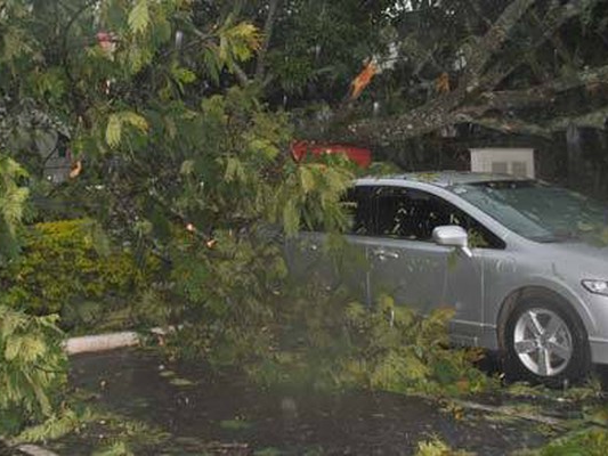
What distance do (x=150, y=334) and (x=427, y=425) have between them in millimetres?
3565

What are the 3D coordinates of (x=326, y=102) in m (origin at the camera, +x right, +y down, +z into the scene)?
(0.32, -1.76, 13.55)

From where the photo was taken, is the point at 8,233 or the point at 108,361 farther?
the point at 108,361

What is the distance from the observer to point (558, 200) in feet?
27.2

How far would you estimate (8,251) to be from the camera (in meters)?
4.37

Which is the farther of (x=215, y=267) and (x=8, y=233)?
(x=215, y=267)

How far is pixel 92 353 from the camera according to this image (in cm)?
854

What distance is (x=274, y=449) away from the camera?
18.0 feet

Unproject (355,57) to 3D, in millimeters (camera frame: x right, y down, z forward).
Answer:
(601, -1996, 11358)

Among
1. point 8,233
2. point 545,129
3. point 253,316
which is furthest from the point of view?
point 545,129

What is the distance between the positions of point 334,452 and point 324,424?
585 mm

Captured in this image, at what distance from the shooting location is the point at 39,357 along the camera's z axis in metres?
3.93

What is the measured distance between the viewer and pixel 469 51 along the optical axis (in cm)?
1008

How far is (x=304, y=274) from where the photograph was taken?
807cm

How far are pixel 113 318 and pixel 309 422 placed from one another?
3.84 meters

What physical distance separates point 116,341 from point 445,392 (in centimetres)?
332

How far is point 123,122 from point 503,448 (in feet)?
9.10

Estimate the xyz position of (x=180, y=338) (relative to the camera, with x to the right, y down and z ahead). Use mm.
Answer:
(-1043, 932, 8222)

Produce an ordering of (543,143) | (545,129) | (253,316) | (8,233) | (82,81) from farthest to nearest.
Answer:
(543,143) → (545,129) → (253,316) → (82,81) → (8,233)

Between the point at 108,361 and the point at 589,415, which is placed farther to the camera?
the point at 108,361

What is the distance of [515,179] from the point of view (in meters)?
8.58

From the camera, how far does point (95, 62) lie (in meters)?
5.32

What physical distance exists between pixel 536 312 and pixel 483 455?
212 cm
